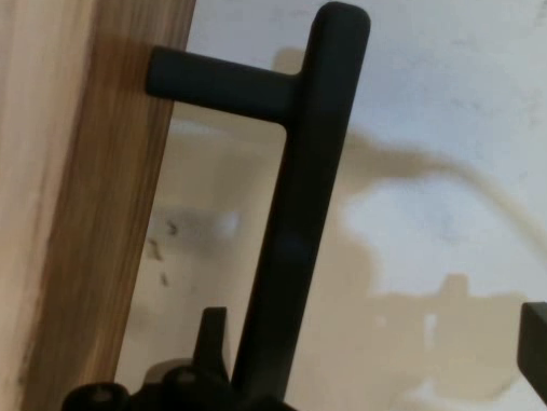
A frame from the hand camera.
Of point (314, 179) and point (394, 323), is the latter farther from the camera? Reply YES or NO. YES
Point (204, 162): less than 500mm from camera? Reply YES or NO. YES
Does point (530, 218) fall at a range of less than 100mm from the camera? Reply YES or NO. NO
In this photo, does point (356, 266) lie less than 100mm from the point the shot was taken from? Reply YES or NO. NO
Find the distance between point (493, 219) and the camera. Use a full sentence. Point (493, 219) lies at roughly 244mm from the camera.
